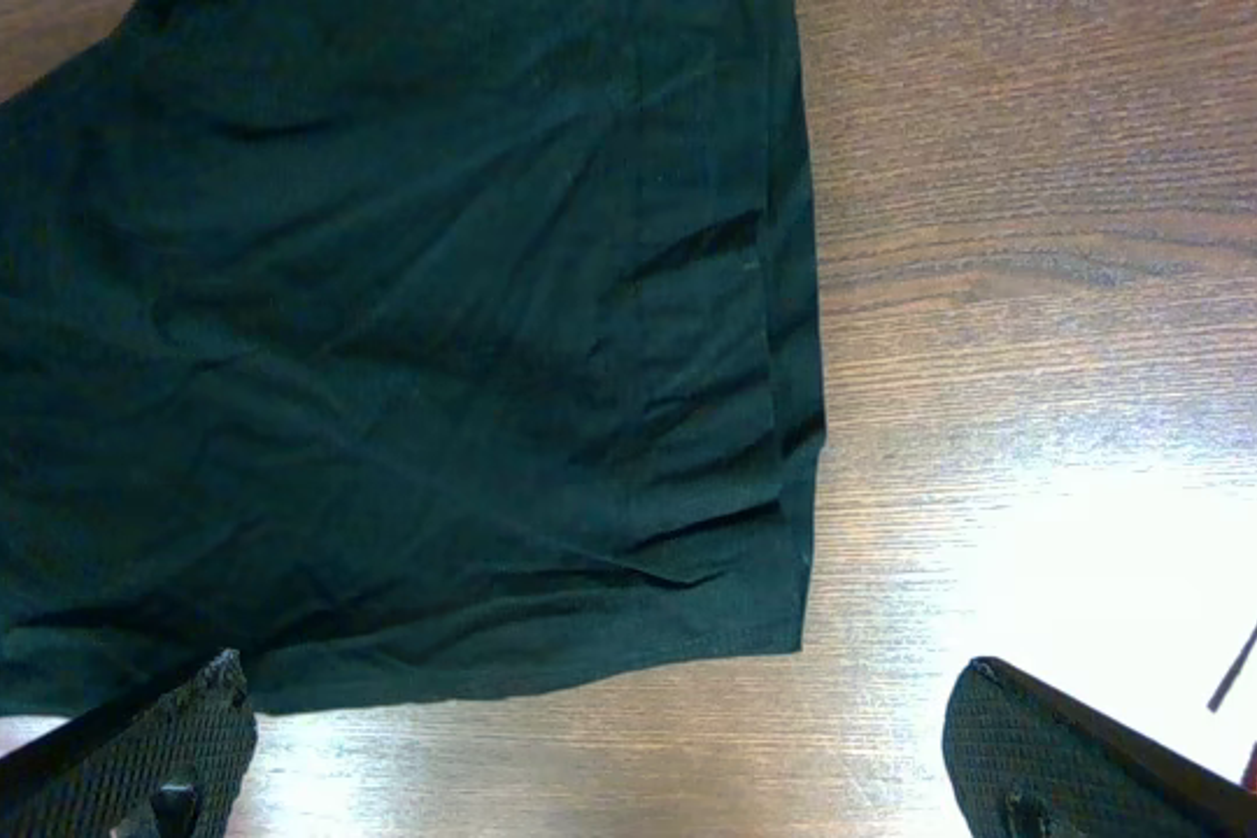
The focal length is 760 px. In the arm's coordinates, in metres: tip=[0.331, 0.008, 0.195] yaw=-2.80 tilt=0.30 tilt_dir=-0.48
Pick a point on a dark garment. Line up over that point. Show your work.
Dark garment: pixel (343, 394)
Spot straight below the gripper: (708, 403)
Gap right in the picture ≈ -0.155 m
Gap up in the picture ≈ -0.005 m
Picture right, in the arm's axes = (cos(yaw), sin(yaw)) = (cos(-2.80), sin(-2.80)) = (-0.942, -0.335)
Picture up, in the arm's axes = (-sin(yaw), cos(yaw)) = (0.335, -0.942)
Move = gap right × picture right + gap up × picture up = -0.155 × (-0.942, -0.335) + (-0.005) × (0.335, -0.942) = (0.144, 0.057) m
Target = tip + move = (0.331, 0.008) + (0.144, 0.057) = (0.475, 0.065) m
Length of the move = √(0.144² + 0.057²) = 0.155 m
Lined up to begin with (within 0.02 m)? 0.155 ≥ 0.02, so no
